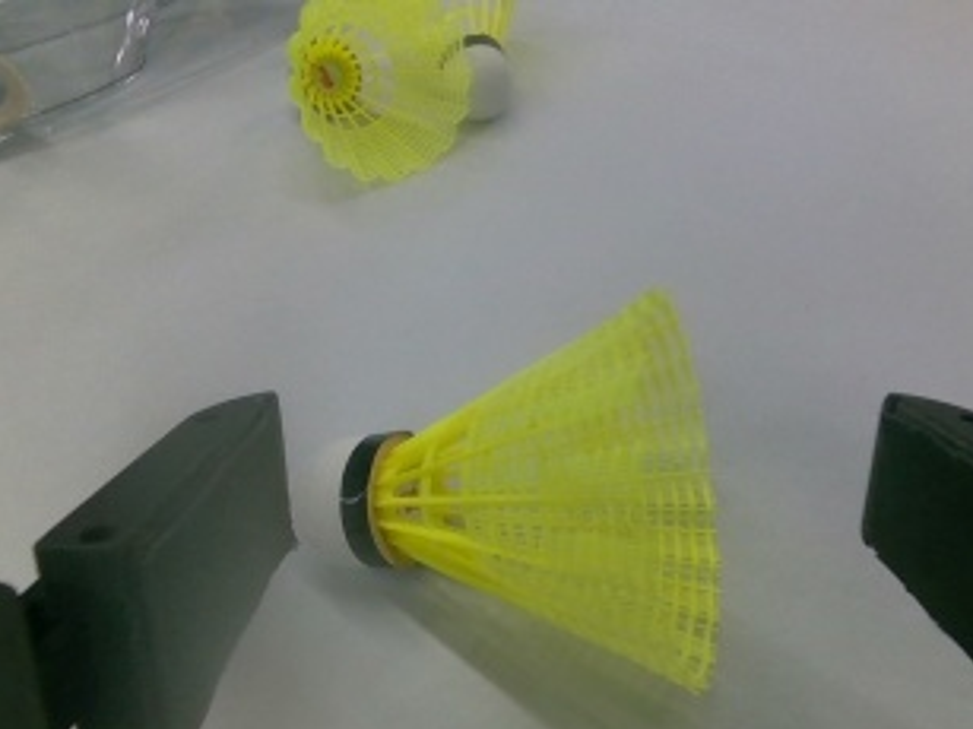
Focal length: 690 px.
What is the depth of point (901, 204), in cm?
21.2
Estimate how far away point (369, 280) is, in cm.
20.9
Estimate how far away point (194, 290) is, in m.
0.213
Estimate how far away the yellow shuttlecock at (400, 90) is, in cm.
24.0
